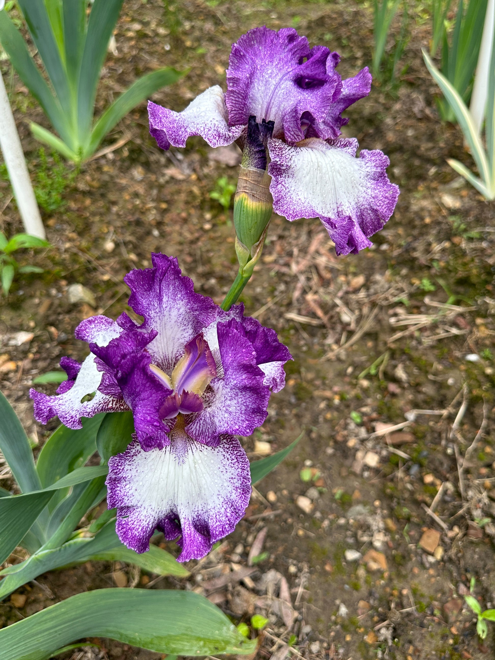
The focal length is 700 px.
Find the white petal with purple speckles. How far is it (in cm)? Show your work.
Location: (179, 493)
Opposite edges: (109, 503), (250, 482)
Apparent size = √((250 - 109)² + (503 - 482)²) = 143 px
Real size ≈ 6.9 cm
Distance from the camera = focal length × real size / apparent size = 700 × 6.9 / 143 = 33.8 cm
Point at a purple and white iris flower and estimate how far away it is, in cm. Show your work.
Location: (175, 407)
Opposite edges: (162, 254), (183, 560)
Apparent size = √((183 - 162)² + (560 - 254)²) = 307 px
Real size ≈ 14.9 cm
Distance from the camera = focal length × real size / apparent size = 700 × 14.9 / 307 = 34.0 cm
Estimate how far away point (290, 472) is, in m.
0.57
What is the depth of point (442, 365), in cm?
63.2
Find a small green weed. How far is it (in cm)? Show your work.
Location: (52, 181)
Opposite edges: (49, 212), (55, 151)
Apparent size = √((55 - 49)² + (212 - 151)²) = 61 px
Real size ≈ 6.0 cm
Distance from the camera = focal length × real size / apparent size = 700 × 6.0 / 61 = 68.9 cm
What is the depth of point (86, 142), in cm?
68.1
